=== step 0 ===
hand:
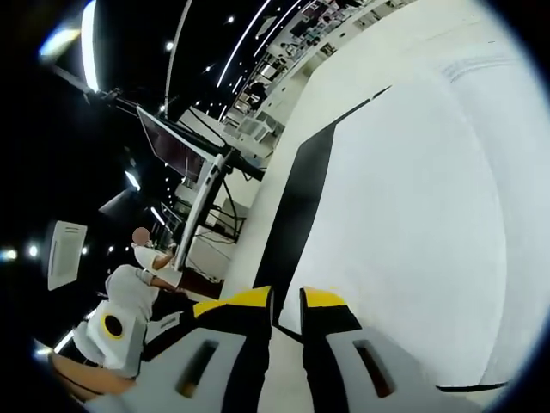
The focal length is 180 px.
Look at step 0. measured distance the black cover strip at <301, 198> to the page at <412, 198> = 0.170m
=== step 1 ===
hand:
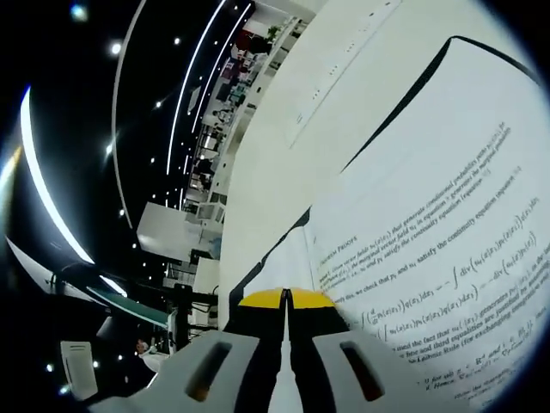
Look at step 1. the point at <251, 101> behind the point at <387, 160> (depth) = 1.740m
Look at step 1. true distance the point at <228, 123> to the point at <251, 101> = 3.855m
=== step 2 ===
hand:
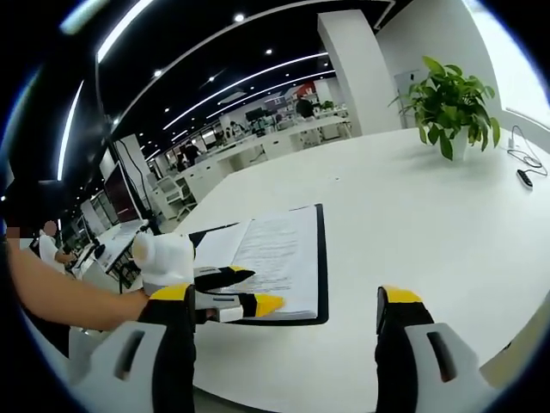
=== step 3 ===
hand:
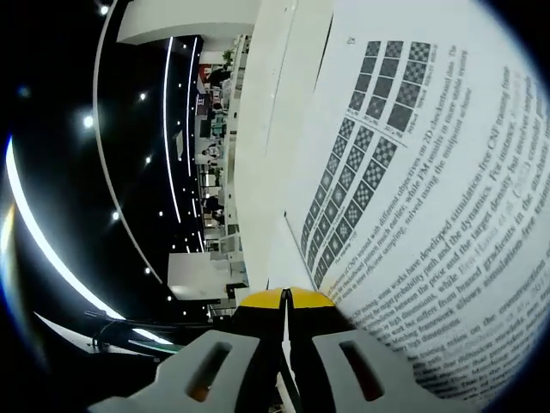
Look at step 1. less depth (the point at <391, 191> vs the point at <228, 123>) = the point at <391, 191>
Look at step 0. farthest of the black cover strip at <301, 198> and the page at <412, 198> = the black cover strip
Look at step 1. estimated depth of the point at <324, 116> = 0.173m
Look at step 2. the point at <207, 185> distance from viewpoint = 2.677m
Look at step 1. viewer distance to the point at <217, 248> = 3.656m
